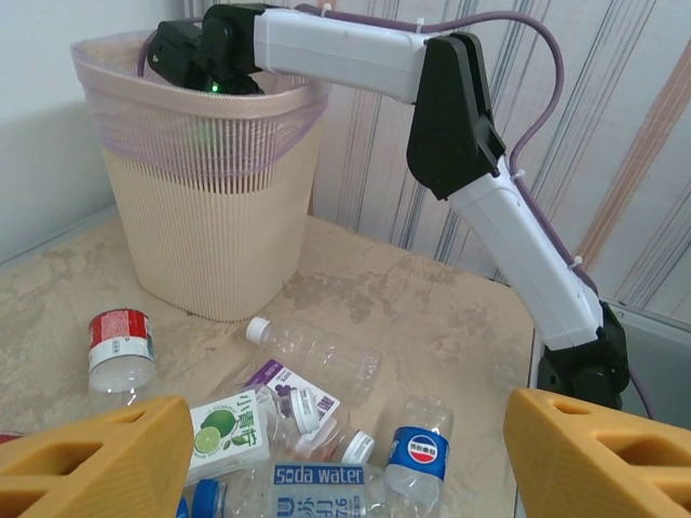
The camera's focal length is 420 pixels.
Along the tool axis, the white label at pixel <121, 345> sits beyond the tool tip by 11 inches.
Along the tool axis, the blue cap at pixel <207, 491> sits beyond the tool tip by 6 inches.
The lateral and vertical move bringing the gripper in line with the blue cap at pixel <207, 491> is 4 inches left and 10 inches down.
To line the gripper up with the white label at pixel <121, 345>, it needs to move 9 inches left.
